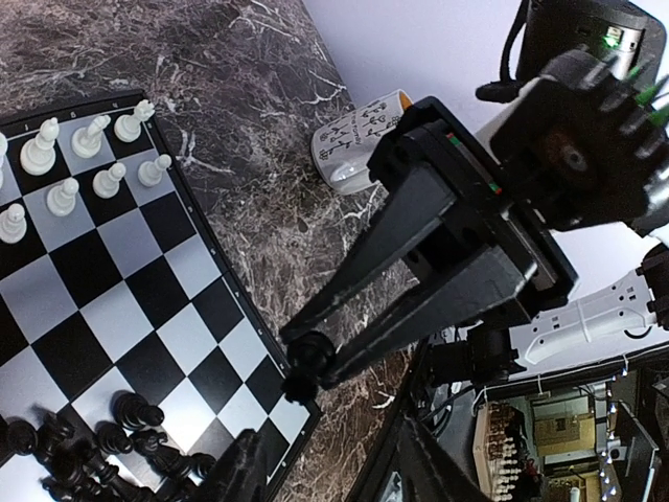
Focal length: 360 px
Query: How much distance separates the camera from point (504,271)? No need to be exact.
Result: 5 in
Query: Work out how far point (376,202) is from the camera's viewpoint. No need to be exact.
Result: 21 in
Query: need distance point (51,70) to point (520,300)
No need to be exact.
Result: 12 in
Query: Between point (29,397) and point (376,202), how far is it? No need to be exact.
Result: 19 in
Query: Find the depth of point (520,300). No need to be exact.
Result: 5 in
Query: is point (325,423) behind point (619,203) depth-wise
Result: Yes
